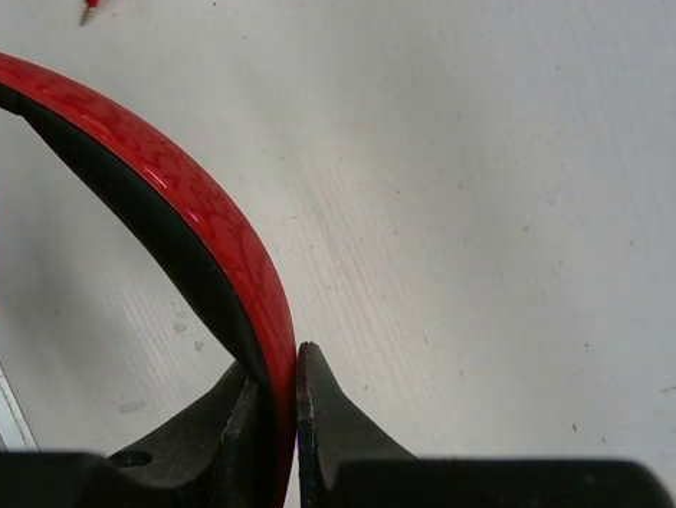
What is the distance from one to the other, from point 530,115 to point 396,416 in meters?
0.197

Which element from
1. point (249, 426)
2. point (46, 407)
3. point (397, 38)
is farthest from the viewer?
point (397, 38)

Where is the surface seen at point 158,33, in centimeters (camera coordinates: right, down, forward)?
(-10.0, -12.2, 31.6)

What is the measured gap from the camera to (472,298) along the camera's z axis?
0.342m

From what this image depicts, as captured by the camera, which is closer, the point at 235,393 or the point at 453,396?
the point at 235,393

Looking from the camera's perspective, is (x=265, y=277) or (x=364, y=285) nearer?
(x=265, y=277)

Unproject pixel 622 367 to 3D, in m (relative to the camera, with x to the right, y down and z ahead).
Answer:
(0.177, 0.071, 0.355)

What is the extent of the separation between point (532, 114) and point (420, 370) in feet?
0.548

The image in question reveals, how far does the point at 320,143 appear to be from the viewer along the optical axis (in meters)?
0.329

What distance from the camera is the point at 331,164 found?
0.330 metres

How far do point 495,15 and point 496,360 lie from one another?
0.205 meters

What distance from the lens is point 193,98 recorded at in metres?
0.319

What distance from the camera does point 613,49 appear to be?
35.5 centimetres

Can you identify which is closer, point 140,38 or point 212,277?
point 212,277

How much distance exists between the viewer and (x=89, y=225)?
310 mm

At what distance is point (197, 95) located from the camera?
1.047 feet

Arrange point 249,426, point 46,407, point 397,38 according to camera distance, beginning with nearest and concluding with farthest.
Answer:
1. point 249,426
2. point 46,407
3. point 397,38

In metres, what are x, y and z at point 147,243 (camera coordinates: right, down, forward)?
(-0.038, -0.002, 0.110)

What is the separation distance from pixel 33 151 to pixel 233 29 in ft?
0.428

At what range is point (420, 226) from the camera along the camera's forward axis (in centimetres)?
33.7

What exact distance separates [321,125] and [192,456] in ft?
0.894

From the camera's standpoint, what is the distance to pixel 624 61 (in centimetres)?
35.6

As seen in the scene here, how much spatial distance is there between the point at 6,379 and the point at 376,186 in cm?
23.7
